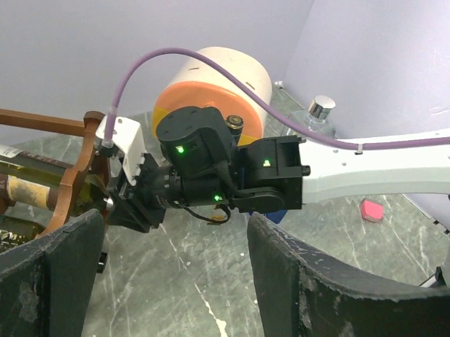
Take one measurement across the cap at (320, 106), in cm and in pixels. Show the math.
Physical size: about 3.6 cm
Endpoints: (313, 116), (328, 97)
Size in pixels = sqrt((328 - 313)^2 + (116 - 97)^2) = 24 px
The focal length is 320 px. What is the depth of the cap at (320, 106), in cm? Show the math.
Depth = focal length * physical size / size in pixels = 320 * 3.6 / 24 = 48.0 cm
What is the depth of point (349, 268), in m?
0.082
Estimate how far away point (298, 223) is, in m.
0.705
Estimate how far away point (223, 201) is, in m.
0.371
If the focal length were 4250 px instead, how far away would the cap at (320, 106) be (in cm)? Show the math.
Depth = focal length * physical size / size in pixels = 4250 * 3.6 / 24 = 637.5 cm
